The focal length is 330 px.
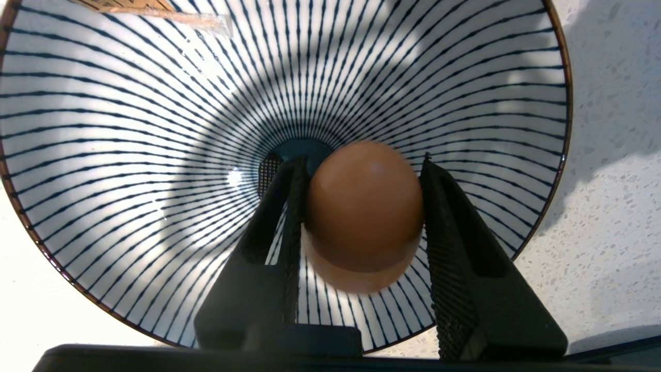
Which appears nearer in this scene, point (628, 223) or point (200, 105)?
point (200, 105)

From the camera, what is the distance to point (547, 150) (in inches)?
4.63

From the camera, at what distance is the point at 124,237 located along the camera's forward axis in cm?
12.9

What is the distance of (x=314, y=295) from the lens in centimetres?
16.4

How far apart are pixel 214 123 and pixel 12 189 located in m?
0.063

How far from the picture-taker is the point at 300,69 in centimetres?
12.2

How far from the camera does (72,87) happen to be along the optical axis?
102 millimetres

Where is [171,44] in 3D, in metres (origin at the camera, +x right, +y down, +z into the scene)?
(-0.053, -0.046, 0.108)

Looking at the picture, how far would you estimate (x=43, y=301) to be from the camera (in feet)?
0.526

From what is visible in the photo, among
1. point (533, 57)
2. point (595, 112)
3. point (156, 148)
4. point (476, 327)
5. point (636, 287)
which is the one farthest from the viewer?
point (636, 287)

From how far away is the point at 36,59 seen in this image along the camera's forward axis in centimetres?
9.2

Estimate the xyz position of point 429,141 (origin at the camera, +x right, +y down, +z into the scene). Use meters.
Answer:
(0.039, -0.018, 0.136)

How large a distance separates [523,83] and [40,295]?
0.742ft

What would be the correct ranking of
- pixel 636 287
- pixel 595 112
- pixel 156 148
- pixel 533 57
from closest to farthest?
pixel 533 57, pixel 156 148, pixel 595 112, pixel 636 287

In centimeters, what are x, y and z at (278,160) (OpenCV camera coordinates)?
(-2.3, -1.0, 13.7)

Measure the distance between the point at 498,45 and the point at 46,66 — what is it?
0.445 ft

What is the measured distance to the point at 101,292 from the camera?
0.125 metres

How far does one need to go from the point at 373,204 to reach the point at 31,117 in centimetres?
10.4

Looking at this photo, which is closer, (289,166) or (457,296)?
(457,296)

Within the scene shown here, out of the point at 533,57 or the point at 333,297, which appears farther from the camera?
the point at 333,297

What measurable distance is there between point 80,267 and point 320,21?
12.3cm

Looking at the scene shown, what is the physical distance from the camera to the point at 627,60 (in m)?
0.134

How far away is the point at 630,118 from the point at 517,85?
8.2cm
